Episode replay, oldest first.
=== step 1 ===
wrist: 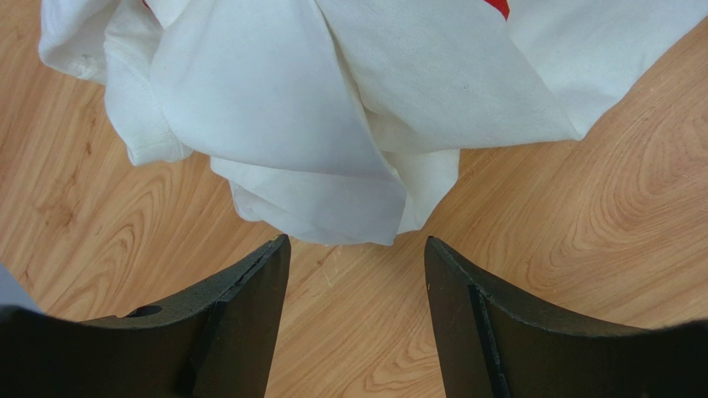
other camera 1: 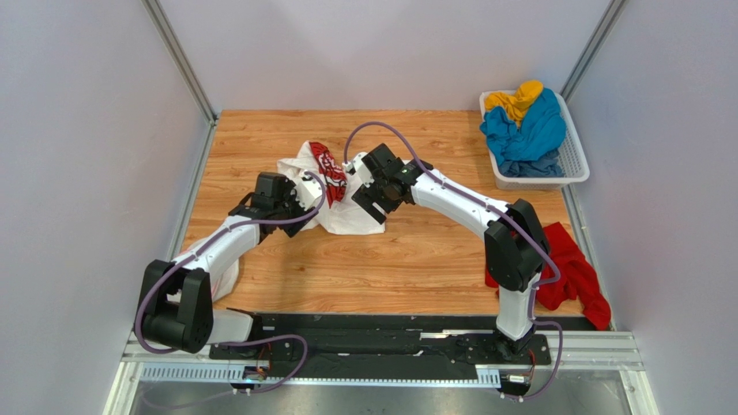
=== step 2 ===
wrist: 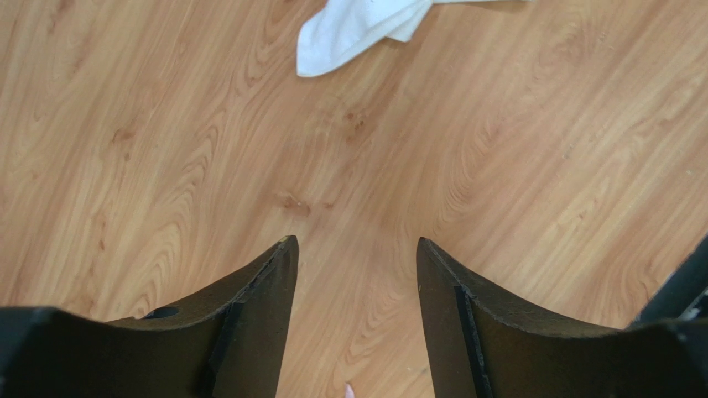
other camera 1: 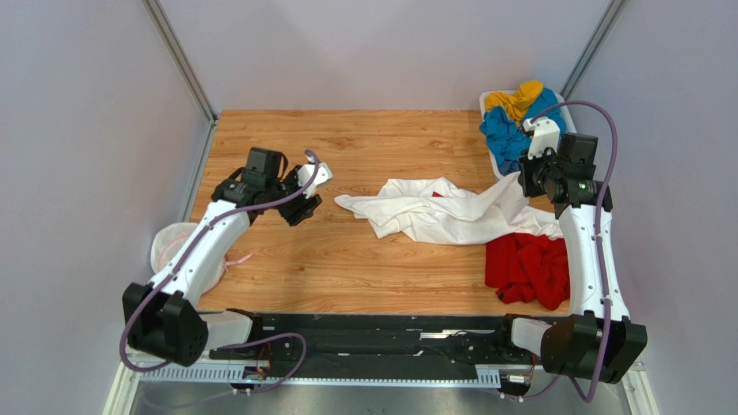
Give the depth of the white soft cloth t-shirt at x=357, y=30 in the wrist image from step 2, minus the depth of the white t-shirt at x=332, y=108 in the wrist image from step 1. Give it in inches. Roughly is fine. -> 5
